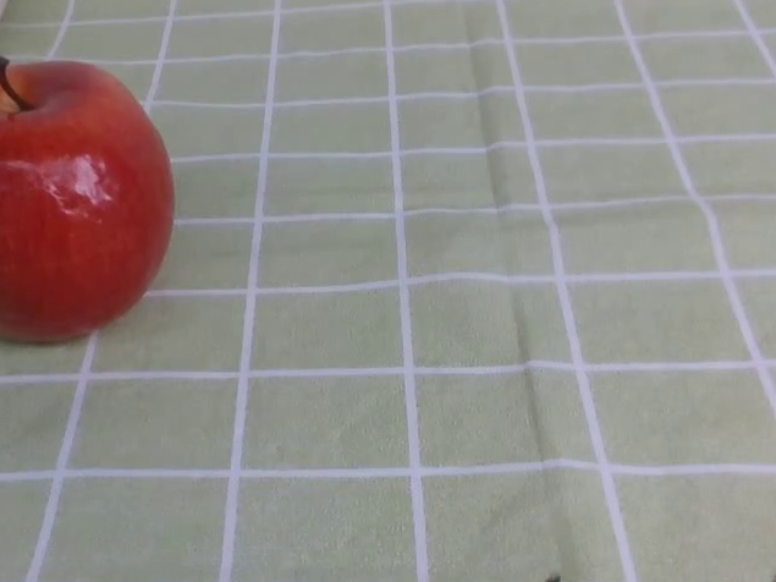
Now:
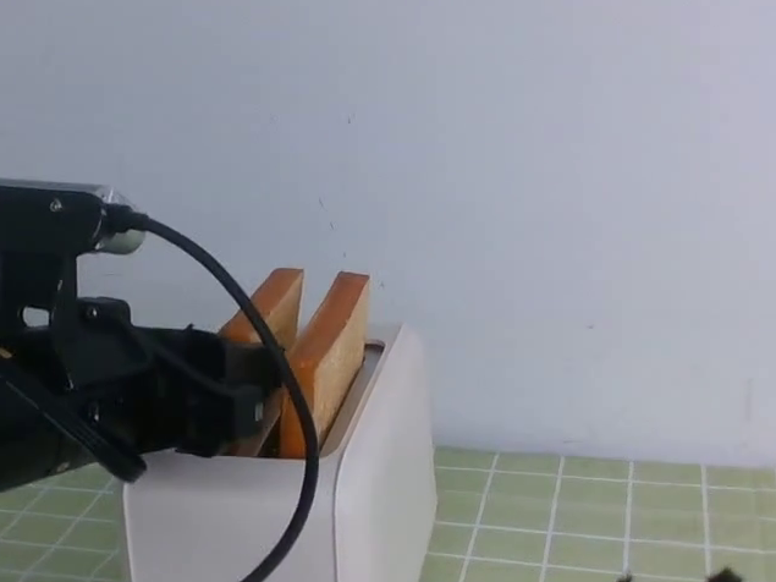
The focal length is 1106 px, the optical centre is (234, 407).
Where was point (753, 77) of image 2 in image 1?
out of view
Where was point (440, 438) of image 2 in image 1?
out of view
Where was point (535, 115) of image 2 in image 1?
out of view
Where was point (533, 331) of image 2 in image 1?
out of view
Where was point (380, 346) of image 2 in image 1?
out of view
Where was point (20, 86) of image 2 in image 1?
out of view
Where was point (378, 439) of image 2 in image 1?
out of view
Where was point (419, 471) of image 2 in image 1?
out of view
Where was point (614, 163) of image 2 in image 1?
out of view
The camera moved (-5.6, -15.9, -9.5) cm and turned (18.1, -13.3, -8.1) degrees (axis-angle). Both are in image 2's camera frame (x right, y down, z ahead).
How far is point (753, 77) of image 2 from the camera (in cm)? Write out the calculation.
In image 1: out of view, so can't triangulate
Estimated depth ≈ 70.8 cm
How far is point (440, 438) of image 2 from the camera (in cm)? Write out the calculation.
In image 1: out of view, so can't triangulate
Estimated depth ≈ 88.8 cm
